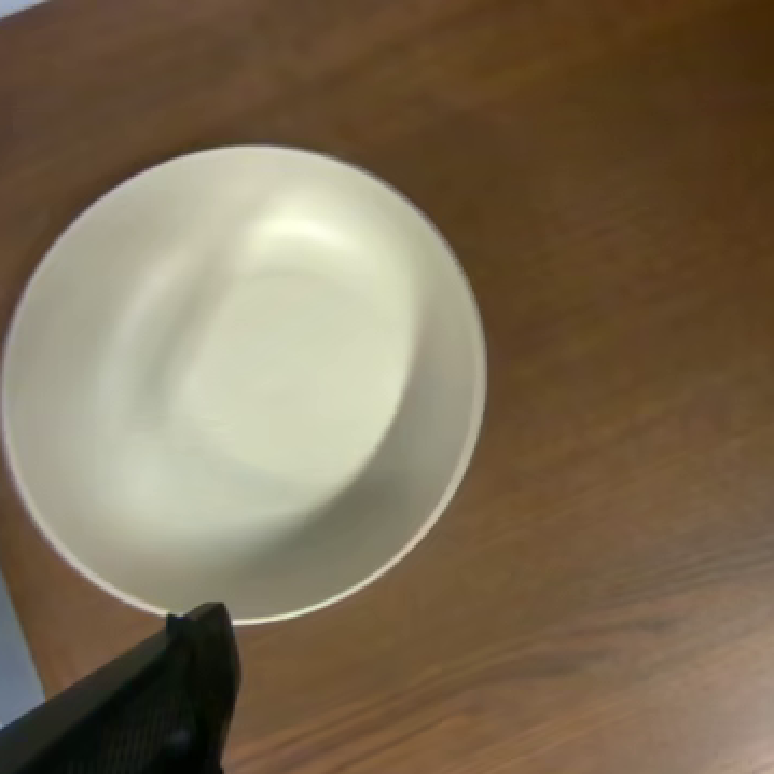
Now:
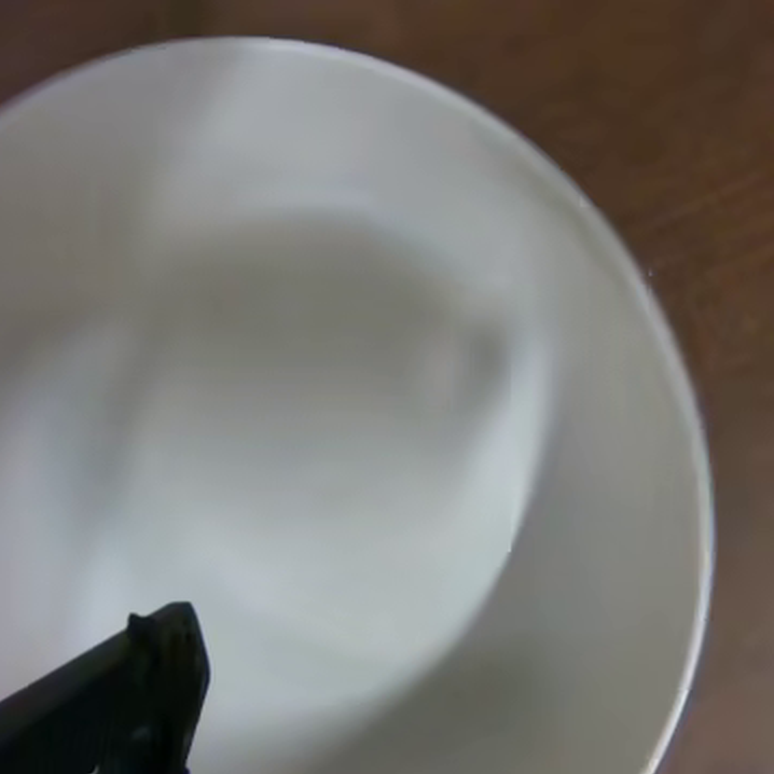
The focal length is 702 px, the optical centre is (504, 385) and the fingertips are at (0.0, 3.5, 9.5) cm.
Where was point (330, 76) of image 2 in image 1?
[332, 173]
